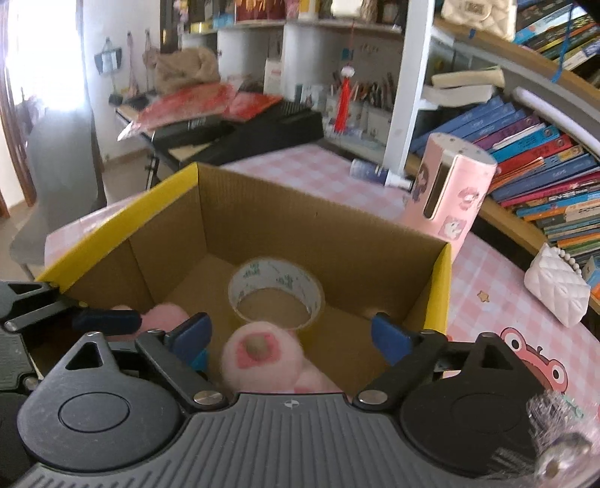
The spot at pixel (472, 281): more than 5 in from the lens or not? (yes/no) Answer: yes
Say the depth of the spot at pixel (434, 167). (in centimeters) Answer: Looks like 24.1 cm.
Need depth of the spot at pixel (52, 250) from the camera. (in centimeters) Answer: I'd estimate 30.4 cm.
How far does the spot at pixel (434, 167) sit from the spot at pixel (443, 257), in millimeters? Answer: The distance is about 113 mm.
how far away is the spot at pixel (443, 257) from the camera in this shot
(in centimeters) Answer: 17.5 cm.
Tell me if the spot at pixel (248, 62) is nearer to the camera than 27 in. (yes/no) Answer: no
